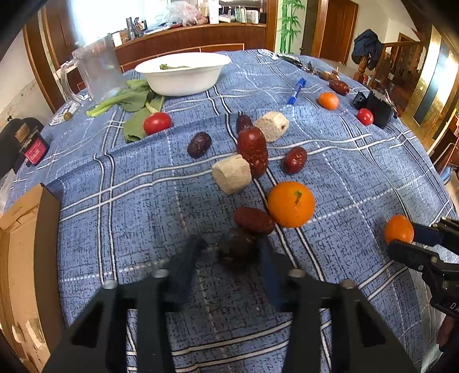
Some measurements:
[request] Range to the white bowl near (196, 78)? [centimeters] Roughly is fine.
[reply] Roughly 21 cm from the viewpoint.
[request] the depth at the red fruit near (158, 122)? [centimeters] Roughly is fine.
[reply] The red fruit near (158, 122) sits about 17 cm away.
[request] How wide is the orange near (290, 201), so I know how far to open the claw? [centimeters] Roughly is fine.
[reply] My estimate is 3 cm.
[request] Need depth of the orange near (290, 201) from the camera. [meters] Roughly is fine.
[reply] Estimated at 0.11 m.
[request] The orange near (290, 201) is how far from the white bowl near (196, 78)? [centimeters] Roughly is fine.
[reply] The distance is about 21 cm.
